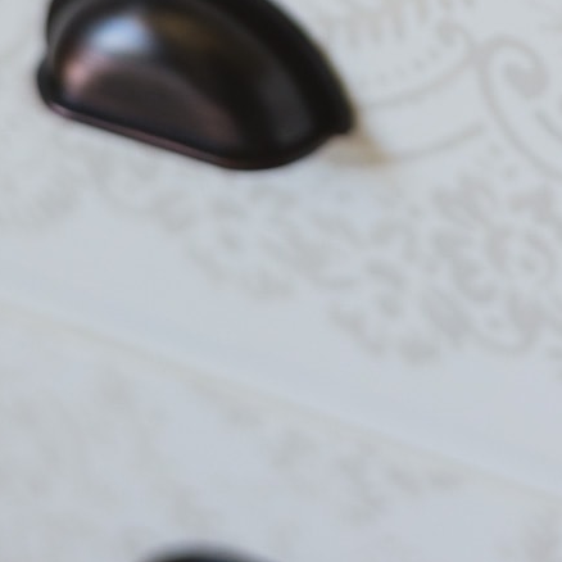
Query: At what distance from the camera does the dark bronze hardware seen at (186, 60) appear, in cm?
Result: 82.1 centimeters
